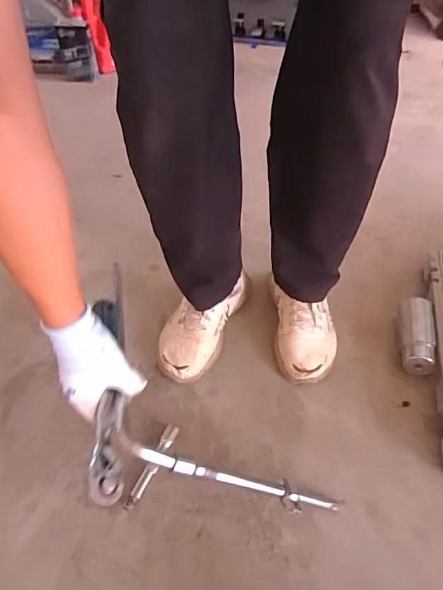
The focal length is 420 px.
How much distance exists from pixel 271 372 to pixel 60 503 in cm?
36.2

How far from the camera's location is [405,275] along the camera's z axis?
2.849 feet

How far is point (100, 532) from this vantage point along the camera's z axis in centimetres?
53.9

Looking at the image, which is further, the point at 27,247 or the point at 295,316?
the point at 295,316

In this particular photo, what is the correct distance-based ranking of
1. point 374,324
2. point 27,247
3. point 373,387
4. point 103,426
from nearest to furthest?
point 27,247 < point 103,426 < point 373,387 < point 374,324

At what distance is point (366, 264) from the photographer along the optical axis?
2.963 ft

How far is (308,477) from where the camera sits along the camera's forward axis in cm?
58.2

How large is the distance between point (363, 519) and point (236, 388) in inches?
9.88

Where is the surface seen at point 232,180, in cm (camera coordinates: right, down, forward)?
(1.5, -15.5, 57.4)

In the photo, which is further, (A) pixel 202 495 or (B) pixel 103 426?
(A) pixel 202 495

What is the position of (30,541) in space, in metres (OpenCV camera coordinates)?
(-0.237, 0.306, 0.526)

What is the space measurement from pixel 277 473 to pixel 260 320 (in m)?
0.29

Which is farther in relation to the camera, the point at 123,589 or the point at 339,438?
the point at 339,438

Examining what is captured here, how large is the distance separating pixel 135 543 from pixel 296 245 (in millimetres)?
447

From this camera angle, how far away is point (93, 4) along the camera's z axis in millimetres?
1575

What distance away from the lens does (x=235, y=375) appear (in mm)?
703

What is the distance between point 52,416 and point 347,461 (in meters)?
0.44

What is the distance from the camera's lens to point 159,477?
585mm

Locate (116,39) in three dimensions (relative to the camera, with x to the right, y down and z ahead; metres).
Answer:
(-0.098, -0.240, 0.397)

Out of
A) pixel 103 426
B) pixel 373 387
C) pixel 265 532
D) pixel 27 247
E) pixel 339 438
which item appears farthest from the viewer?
pixel 373 387

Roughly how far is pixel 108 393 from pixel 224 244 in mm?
259

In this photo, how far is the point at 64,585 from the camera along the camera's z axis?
0.50 m

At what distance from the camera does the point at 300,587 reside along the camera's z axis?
50.2cm
